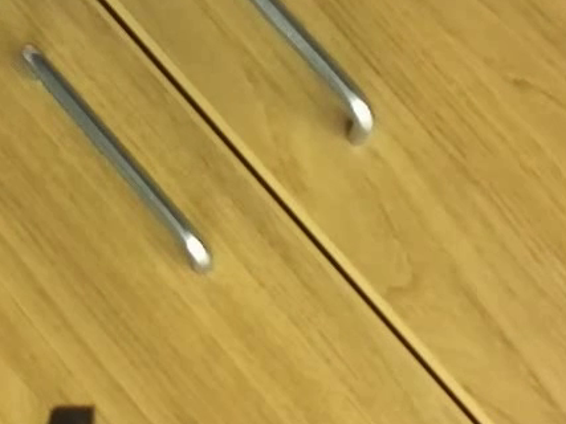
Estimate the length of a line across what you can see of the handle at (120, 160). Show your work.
True span ≈ 11.4 cm
Edges: (28, 47), (209, 268)
Apparent span = sqrt((209 - 28)^2 + (268 - 47)^2) = 286 px
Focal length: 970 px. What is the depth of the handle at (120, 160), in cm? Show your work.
Depth = focal length * true span / apparent span = 970 * 11.4 / 286 = 38.7 cm
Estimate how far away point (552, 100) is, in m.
0.362
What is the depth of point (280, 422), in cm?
35.9
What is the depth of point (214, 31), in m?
0.383
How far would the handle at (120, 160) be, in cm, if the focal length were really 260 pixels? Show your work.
Depth = focal length * true span / apparent span = 260 * 11.4 / 286 = 10.4 cm
